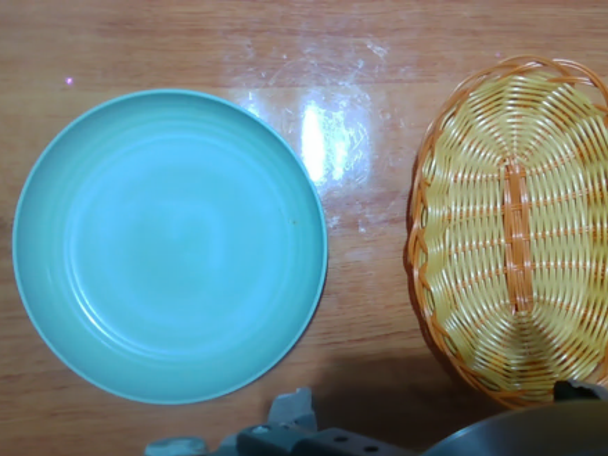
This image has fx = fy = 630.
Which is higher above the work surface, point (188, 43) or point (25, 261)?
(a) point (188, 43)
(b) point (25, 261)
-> b
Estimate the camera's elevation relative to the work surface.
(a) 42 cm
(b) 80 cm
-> a
